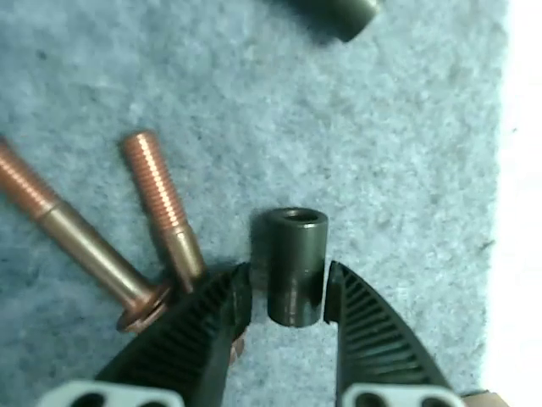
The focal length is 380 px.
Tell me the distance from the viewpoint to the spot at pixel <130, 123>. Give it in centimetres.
~10.5cm
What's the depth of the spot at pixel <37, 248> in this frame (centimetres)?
~10.9cm
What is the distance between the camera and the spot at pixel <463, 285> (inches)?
~5.8in
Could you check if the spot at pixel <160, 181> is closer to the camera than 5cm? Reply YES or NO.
NO
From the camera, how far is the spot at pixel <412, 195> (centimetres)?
~13.1cm
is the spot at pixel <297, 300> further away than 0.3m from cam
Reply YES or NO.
NO
